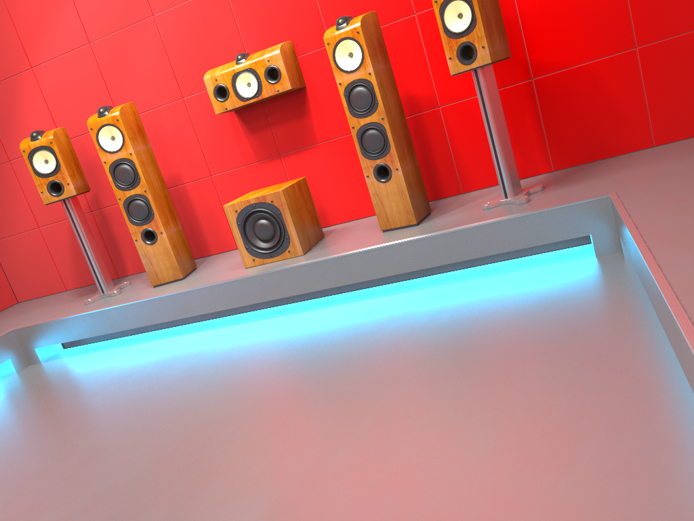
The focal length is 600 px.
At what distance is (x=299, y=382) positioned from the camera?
223 cm

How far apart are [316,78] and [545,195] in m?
1.48

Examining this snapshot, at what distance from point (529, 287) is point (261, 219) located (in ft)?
4.67

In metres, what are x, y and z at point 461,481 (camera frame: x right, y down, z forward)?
(0.27, 0.52, 1.41)

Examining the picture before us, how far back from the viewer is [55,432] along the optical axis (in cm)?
250

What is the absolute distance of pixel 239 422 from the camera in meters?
2.07

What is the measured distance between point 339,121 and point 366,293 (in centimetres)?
108

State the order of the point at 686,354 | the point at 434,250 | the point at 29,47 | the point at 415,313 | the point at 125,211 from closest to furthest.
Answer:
the point at 686,354 → the point at 415,313 → the point at 434,250 → the point at 125,211 → the point at 29,47

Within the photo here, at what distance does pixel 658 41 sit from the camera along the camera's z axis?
292 centimetres

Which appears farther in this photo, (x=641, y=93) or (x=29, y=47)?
(x=29, y=47)

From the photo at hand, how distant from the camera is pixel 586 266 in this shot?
248 cm

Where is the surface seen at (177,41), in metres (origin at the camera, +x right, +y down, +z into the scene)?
(-1.01, -1.32, 3.61)

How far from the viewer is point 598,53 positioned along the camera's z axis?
9.85 ft

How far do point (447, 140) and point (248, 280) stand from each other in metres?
1.34

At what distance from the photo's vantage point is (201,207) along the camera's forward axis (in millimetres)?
3923

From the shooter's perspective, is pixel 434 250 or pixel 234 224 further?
pixel 234 224

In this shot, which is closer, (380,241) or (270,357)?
(270,357)

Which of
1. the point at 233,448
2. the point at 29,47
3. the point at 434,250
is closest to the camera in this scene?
the point at 233,448

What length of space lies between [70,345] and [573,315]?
3118mm

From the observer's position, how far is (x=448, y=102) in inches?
129

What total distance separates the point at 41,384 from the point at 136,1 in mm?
2280

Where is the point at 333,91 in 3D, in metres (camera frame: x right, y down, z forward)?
(-0.08, -0.97, 3.44)

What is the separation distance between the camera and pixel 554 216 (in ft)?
8.35
